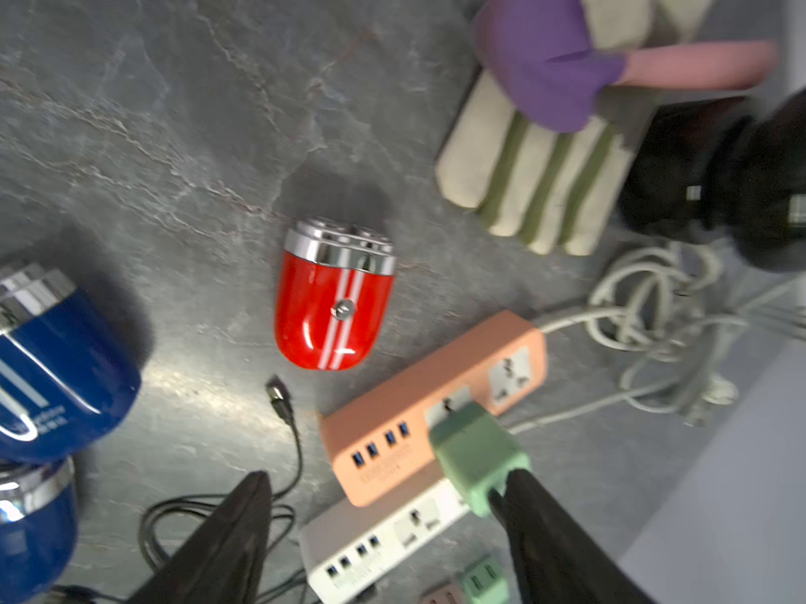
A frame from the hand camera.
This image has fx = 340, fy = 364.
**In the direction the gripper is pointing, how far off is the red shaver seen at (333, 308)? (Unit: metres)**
0.070 metres.

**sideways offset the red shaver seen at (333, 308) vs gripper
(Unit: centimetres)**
Left 2.1 centimetres.

